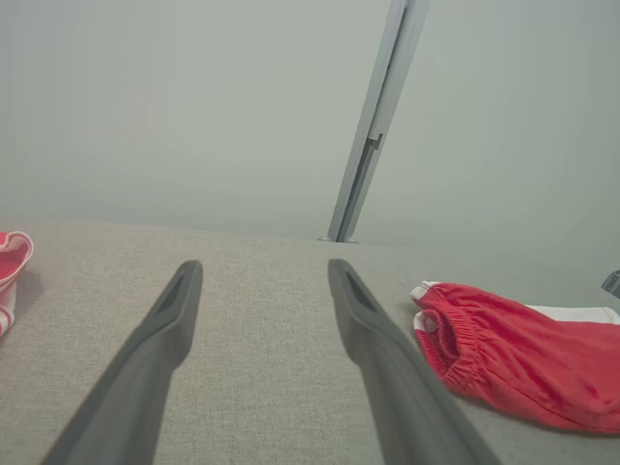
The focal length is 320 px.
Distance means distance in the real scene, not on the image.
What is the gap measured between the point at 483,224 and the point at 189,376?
0.877m

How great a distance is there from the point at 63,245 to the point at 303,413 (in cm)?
32.0

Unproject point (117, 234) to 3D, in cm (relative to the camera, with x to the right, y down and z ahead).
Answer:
(-24.5, 0.2, 37.8)

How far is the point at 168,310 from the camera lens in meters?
0.077

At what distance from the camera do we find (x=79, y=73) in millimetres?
521

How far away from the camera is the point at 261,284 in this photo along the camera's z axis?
1.096ft

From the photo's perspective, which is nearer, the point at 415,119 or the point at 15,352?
the point at 15,352

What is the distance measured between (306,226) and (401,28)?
0.446 m

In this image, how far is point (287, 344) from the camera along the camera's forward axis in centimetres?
26.3

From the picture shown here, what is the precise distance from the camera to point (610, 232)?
1.008m

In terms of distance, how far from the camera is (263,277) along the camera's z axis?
34.7 cm

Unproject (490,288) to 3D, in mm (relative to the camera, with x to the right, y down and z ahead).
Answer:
(242, 76, 453)

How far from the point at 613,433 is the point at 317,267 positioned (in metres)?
0.300

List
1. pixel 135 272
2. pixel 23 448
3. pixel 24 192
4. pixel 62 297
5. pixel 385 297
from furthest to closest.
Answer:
pixel 24 192 → pixel 385 297 → pixel 135 272 → pixel 62 297 → pixel 23 448

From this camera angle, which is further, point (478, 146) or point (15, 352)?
point (478, 146)

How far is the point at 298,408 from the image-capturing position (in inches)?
8.43

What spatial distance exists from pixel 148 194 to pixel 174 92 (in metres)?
0.215

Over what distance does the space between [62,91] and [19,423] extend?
0.590 metres

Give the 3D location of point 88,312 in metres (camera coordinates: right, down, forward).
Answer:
(-0.186, 0.068, 0.242)

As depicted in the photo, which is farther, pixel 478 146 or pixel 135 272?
pixel 478 146

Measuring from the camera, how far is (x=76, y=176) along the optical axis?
0.591 m

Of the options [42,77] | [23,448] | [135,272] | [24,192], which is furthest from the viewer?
[24,192]

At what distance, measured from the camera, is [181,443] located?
17.5cm
